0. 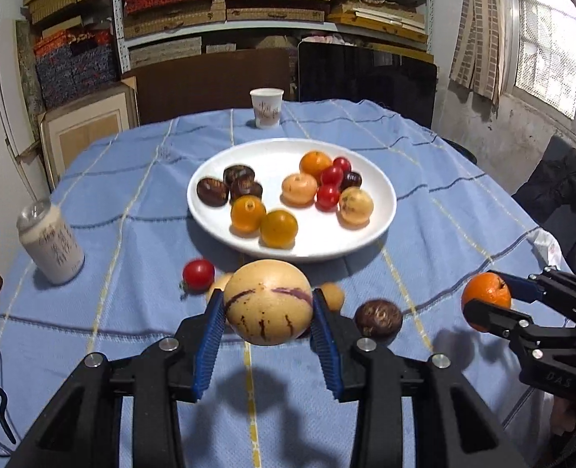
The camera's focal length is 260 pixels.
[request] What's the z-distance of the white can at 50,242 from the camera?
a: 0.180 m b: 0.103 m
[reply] a: 0.180 m
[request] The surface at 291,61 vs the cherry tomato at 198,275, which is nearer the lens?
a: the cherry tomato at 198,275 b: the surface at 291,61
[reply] a: the cherry tomato at 198,275
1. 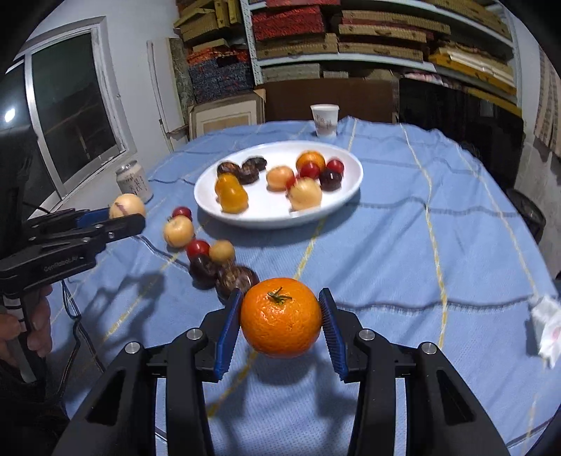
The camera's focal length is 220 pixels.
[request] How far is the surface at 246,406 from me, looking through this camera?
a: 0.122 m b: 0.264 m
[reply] a: 0.122 m
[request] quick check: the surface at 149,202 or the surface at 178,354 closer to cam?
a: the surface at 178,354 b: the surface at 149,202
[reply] a: the surface at 178,354
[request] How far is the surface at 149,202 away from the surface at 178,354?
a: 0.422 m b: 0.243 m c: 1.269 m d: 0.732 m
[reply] a: 0.422 m
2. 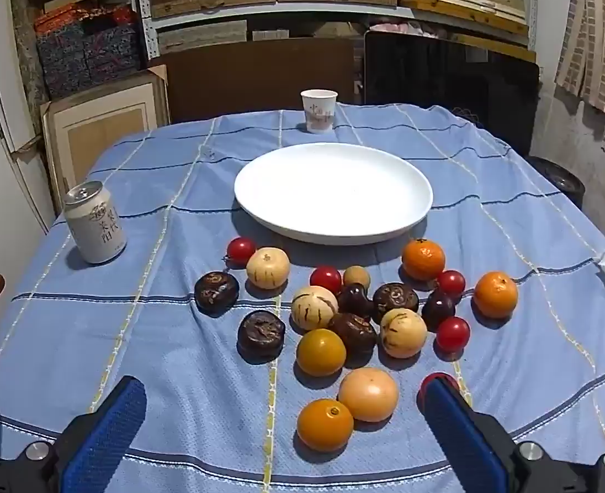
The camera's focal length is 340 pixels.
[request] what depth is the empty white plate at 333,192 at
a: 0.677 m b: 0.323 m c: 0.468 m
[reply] c: 0.468 m
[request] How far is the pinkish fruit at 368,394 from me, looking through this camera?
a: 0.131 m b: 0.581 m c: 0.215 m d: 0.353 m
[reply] c: 0.215 m
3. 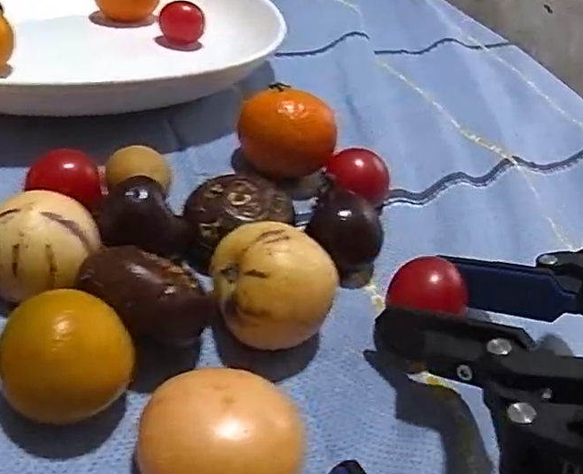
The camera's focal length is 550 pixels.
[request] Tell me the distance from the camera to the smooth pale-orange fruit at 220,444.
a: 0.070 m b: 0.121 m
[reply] b: 0.121 m
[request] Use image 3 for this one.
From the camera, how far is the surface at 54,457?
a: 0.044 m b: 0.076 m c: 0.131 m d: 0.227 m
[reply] c: 0.131 m
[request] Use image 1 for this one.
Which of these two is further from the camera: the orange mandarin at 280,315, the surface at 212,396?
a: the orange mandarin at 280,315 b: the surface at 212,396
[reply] b: the surface at 212,396
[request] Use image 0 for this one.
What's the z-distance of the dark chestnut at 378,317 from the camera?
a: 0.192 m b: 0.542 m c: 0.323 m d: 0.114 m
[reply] a: 0.192 m
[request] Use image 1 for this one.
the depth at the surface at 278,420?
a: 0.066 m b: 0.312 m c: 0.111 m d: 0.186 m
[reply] c: 0.111 m
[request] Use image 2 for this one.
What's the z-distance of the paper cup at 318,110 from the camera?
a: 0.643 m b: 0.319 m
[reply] a: 0.643 m
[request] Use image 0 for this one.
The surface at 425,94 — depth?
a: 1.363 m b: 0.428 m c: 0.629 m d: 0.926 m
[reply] a: 1.363 m
